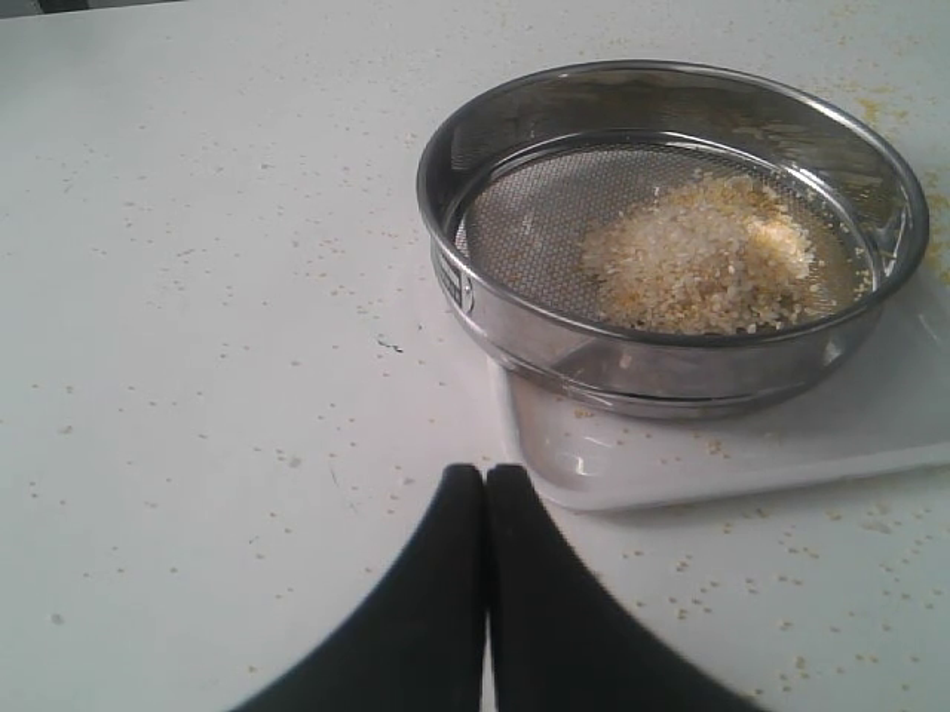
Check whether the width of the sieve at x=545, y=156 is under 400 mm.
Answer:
yes
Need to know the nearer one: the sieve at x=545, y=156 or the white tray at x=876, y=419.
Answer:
The white tray, I think.
